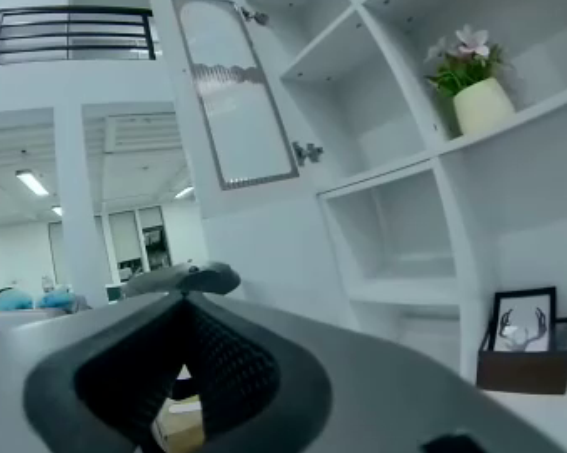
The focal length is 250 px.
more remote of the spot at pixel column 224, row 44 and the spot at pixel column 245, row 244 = spot at pixel column 245, row 244
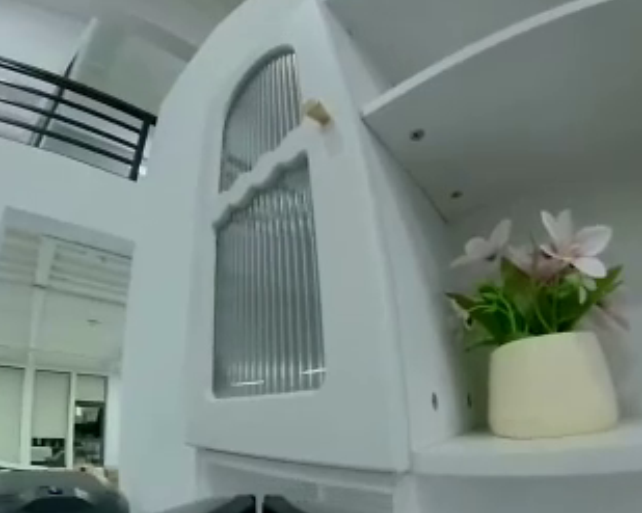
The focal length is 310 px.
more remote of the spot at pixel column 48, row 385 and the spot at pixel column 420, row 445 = spot at pixel column 48, row 385
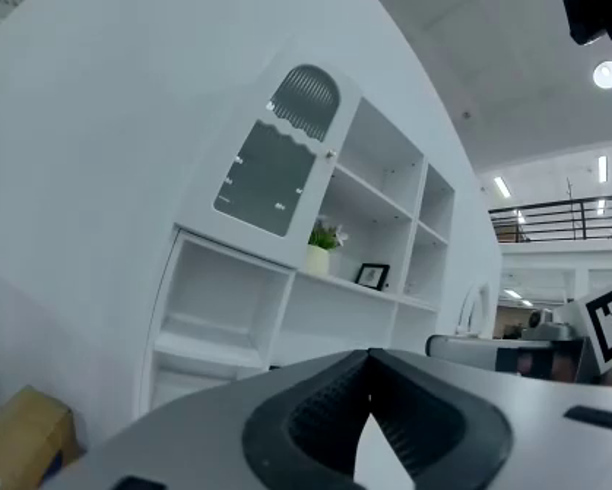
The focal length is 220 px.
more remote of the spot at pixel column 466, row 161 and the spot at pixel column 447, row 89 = spot at pixel column 447, row 89
